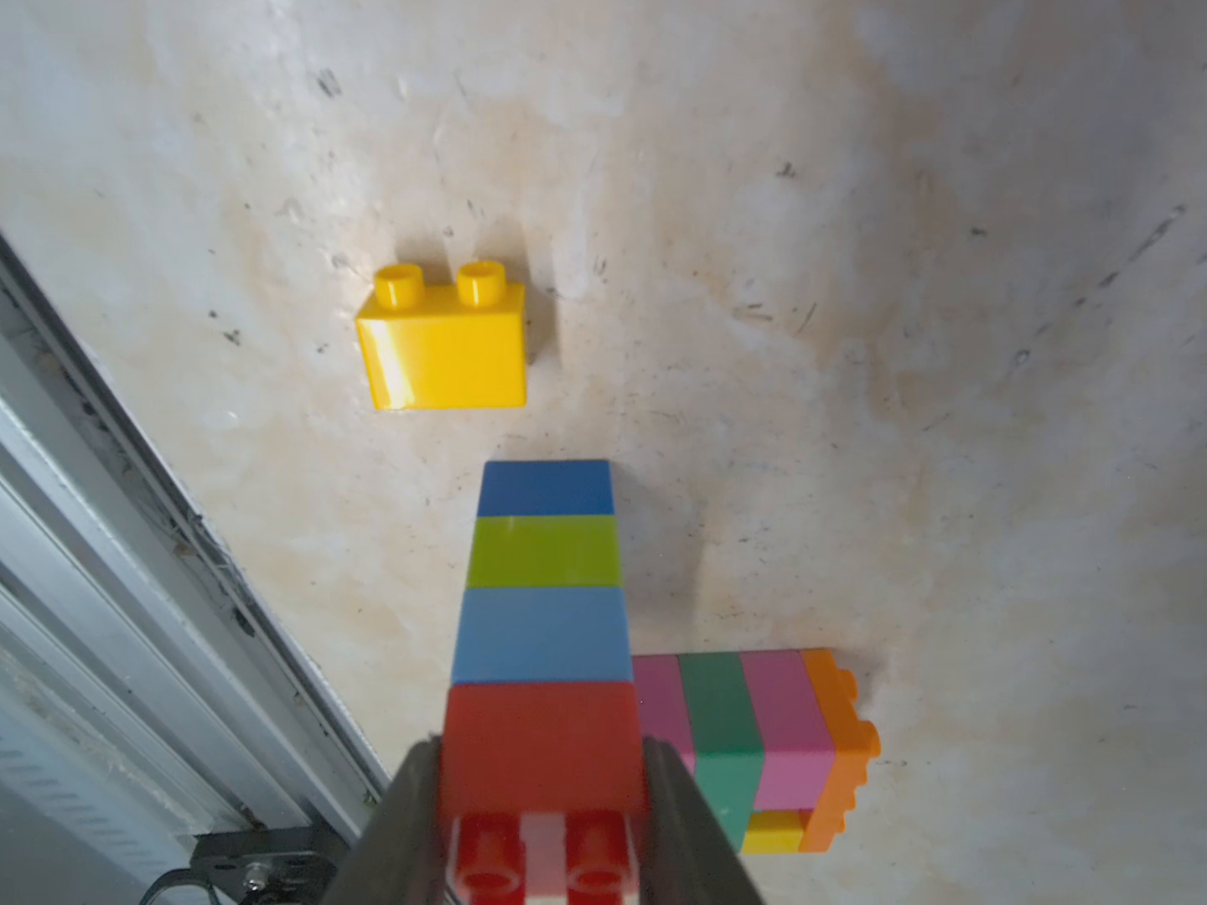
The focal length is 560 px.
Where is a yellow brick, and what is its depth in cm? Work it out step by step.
Pixel: (443, 337)
Opposite edges: (360, 337), (523, 334)
Size in pixels = sqrt((523 - 360)^2 + (337 - 334)^2) = 163 px
Actual size ≈ 3.2 cm
Depth = focal length * actual size / size in pixels = 560 * 3.2 / 163 = 11.0 cm
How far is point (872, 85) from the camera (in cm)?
9.5
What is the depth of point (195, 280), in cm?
11.8
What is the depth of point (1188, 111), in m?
0.096
